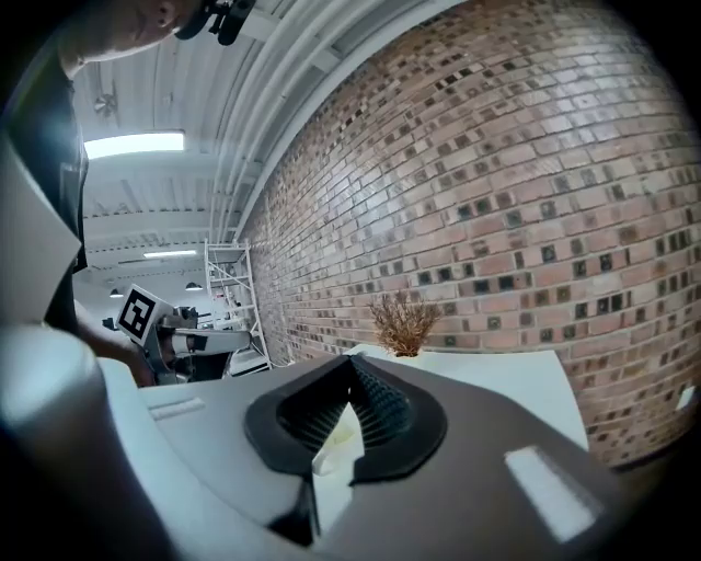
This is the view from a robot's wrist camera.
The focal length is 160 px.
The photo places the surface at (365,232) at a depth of 738 millimeters.
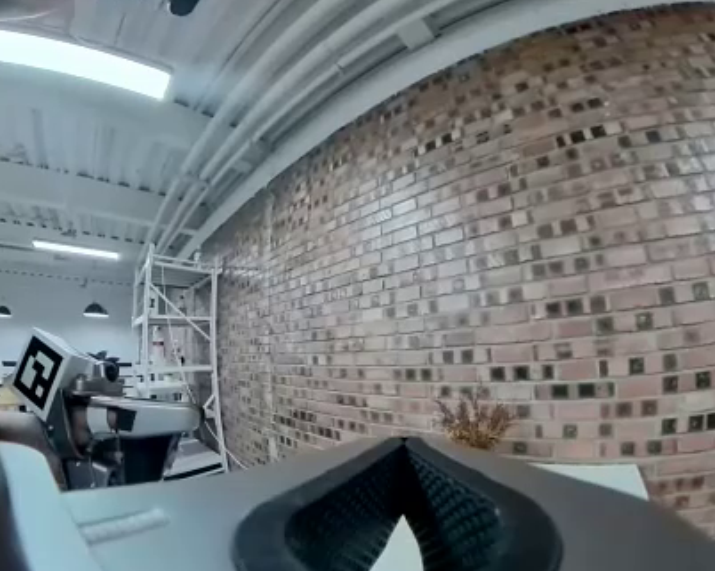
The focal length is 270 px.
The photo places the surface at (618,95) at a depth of 535 millimeters.
